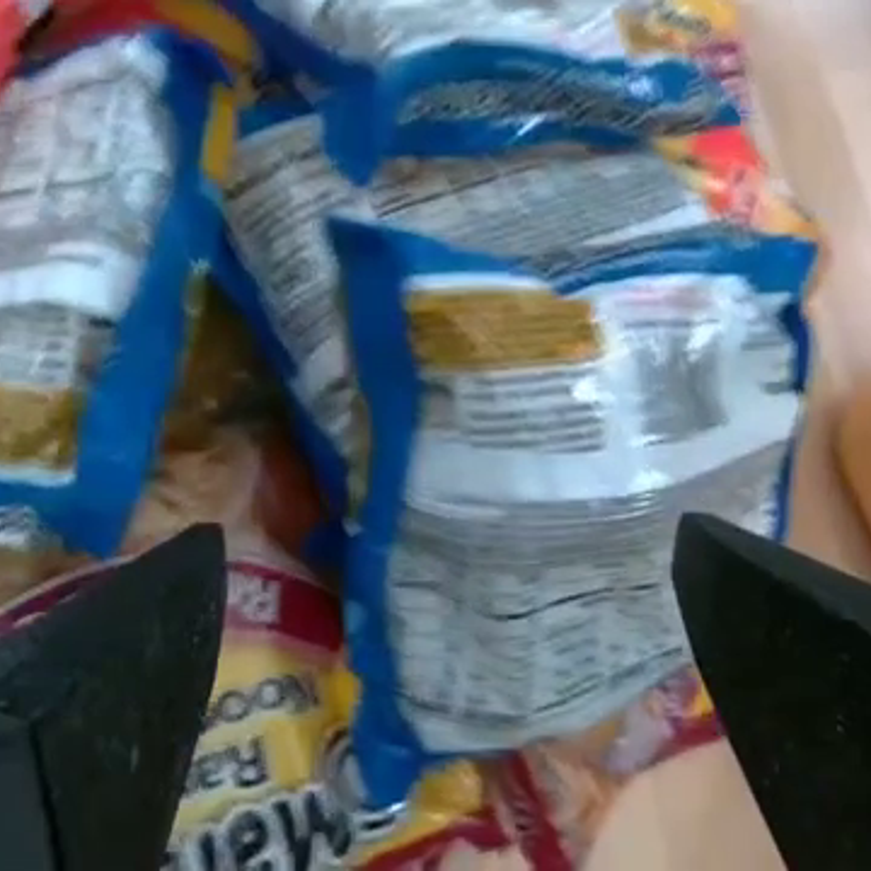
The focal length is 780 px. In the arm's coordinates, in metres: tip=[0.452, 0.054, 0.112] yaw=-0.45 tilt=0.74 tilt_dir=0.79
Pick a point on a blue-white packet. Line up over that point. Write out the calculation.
Blue-white packet: pixel (567, 487)
Going straight down, the gripper lands at: (356, 611)
Gap right in the picture ≈ 0.030 m
Gap up in the picture ≈ 0.019 m
Picture right, in the arm's axes = (cos(yaw), sin(yaw)) = (cos(-0.45), sin(-0.45)) = (0.900, -0.435)
Picture up, in the arm's axes = (-sin(yaw), cos(yaw)) = (0.435, 0.900)
Move = gap right × picture right + gap up × picture up = 0.030 × (0.900, -0.435) + 0.019 × (0.435, 0.900) = (0.035, 0.004) m
Target = tip + move = (0.452, 0.054) + (0.035, 0.004) = (0.487, 0.058) m
Length of the move = √(0.035² + 0.004²) = 0.035 m
Lined up before the move (within 0.02 m)? 0.035 ≥ 0.02, so no
